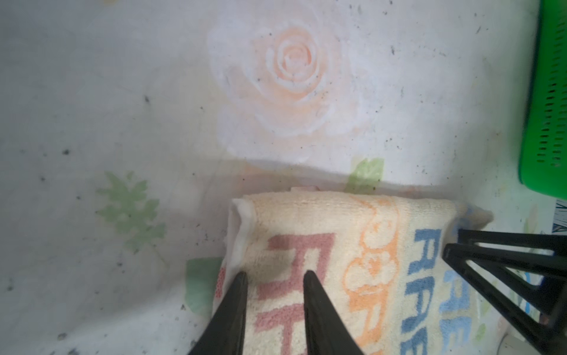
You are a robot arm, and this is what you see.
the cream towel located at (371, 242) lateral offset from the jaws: 0.06 m to the right.
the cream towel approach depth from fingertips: 0.04 m.
